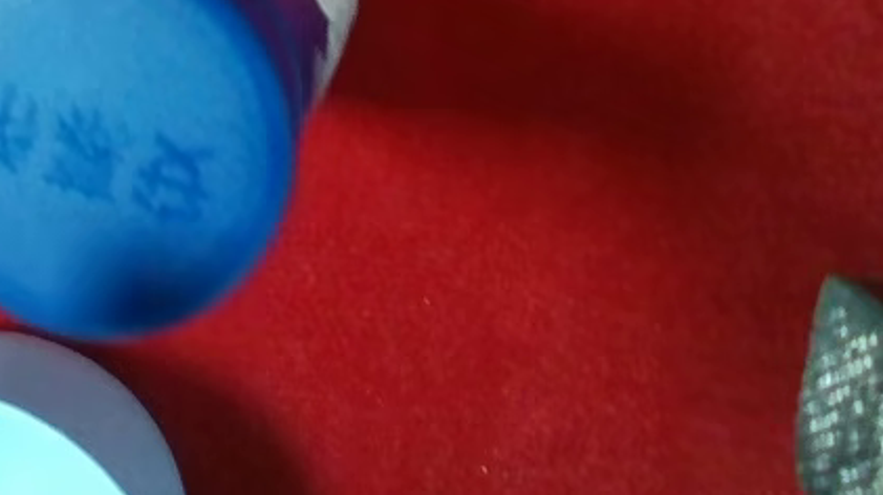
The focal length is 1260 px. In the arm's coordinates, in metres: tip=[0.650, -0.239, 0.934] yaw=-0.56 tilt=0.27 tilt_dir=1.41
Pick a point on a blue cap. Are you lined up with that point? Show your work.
Blue cap: pixel (101, 112)
Spot straight below the gripper: (367, 69)
Error right in the picture: about -0.027 m
Error up in the picture: about 0.021 m, after correcting for the viewing angle (in raw pixels, the point is below the landing spot)
Picture right, in the arm's axes = (cos(yaw), sin(yaw)) = (cos(-0.56), sin(-0.56)) = (0.847, -0.531)
Picture up, in the arm's axes = (-sin(yaw), cos(yaw)) = (0.531, 0.847)
Move = error right * picture right + error up * picture up = -0.027 * (0.847, -0.531) + 0.021 * (0.531, 0.847) = (-0.012, 0.032) m
Target = tip + move = (0.650, -0.239) + (-0.012, 0.032) = (0.638, -0.207) m
Distance to move = sqrt((-0.012)^2 + 0.032^2) = 0.034 m
Lined up (within 0.02 m)? 0.034 >= 0.02, so no
